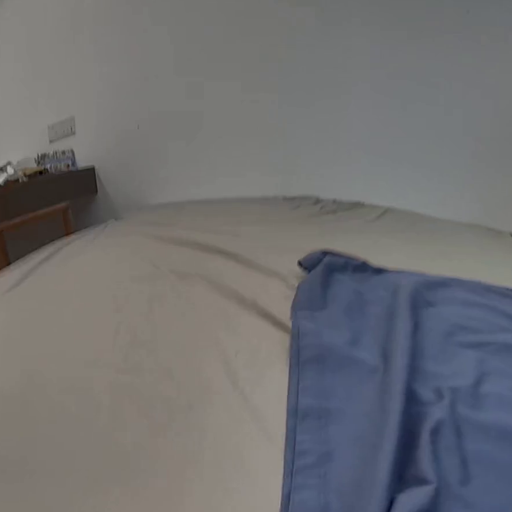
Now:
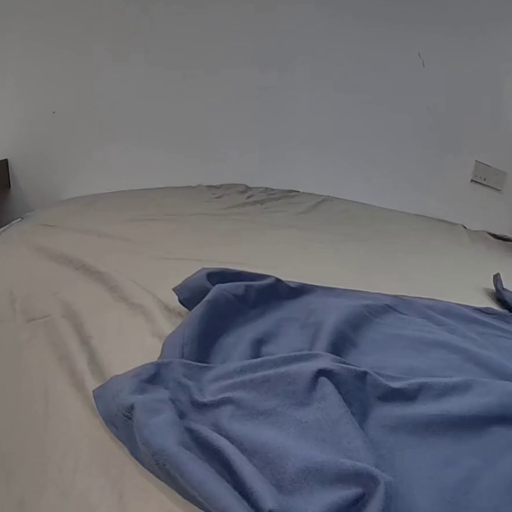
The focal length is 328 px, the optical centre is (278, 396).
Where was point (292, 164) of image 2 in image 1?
[356, 178]
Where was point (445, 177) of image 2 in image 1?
[492, 189]
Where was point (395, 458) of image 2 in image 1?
[454, 349]
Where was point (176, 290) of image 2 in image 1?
[300, 261]
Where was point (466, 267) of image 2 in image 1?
[508, 265]
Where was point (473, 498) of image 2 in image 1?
[502, 372]
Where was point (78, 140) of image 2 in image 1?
[162, 152]
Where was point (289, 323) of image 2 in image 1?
[381, 286]
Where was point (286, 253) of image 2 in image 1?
[366, 249]
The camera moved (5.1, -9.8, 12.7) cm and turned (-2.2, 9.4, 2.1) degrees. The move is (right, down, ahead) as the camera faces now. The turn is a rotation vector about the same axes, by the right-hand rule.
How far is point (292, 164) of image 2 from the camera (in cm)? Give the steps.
Match in image 1: (356, 178)
Lens distortion: too large to triangulate
Depth by eye: about 100.0 cm
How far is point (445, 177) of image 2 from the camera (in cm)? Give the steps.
Match in image 1: (492, 189)
Lens distortion: too large to triangulate
Depth by eye: about 100.6 cm
